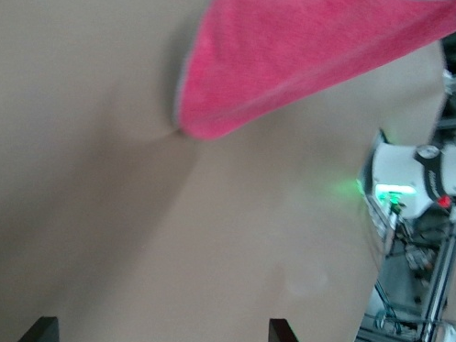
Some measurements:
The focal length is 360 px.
Are my finger tips less than 80 cm off from the pink cloth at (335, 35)? True or false?
true

